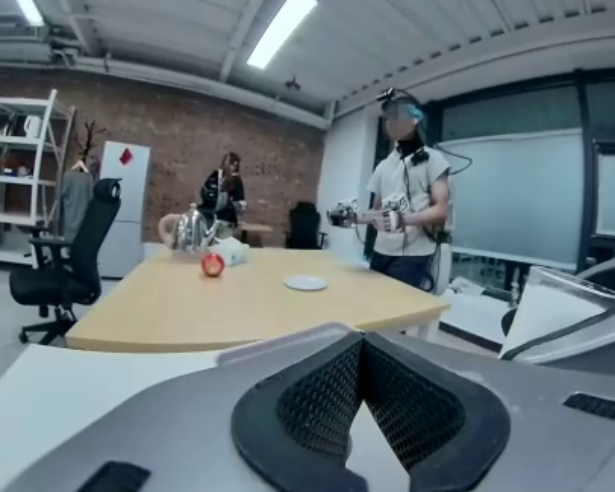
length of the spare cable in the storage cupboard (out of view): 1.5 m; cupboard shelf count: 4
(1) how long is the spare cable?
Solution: 1.5 m
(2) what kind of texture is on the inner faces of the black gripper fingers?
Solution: a fine mesh-like grid
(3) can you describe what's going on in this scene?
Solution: it's an indoor workspace with a light wood-coloured table holding a shiny silver kettle, a red object and a white plate. a person wearing head-mounted gear and devices on their hands stands by the table, and another person in dark clothes is further back. dark gripper fingers show at the bottom of the view.
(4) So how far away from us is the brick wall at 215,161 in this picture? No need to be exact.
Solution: Close to 10 ft.
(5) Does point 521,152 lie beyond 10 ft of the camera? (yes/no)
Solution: No.
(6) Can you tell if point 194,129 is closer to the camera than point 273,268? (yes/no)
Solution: No.
